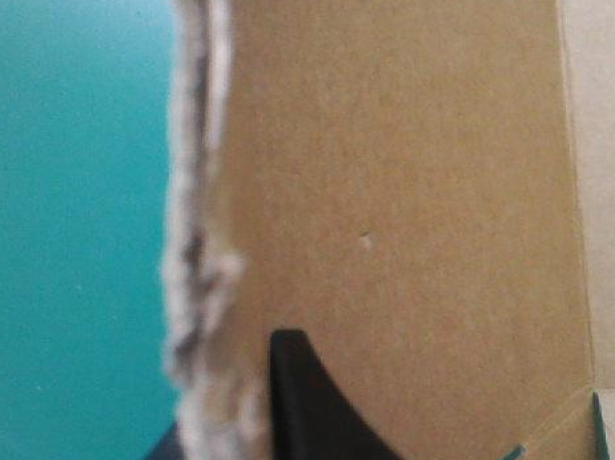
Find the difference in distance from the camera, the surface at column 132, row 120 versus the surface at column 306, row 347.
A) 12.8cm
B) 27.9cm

B

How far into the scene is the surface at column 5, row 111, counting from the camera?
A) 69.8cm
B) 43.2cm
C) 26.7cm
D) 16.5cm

B

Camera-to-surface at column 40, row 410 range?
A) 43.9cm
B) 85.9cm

A

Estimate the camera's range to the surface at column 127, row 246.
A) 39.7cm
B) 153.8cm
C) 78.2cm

A

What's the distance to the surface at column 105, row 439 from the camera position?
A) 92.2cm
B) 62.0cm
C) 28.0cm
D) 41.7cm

D

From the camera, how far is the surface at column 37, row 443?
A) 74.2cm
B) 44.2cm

B

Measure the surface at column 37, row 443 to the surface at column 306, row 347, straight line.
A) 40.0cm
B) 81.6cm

A

